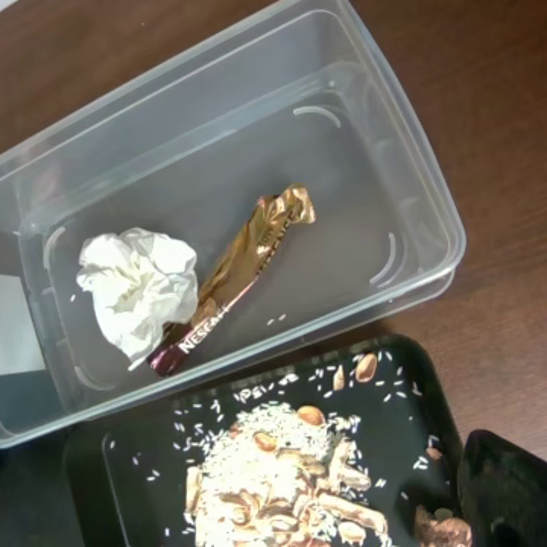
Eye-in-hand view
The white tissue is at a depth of 35.4 cm.
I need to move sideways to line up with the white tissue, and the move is 6.2 cm left.
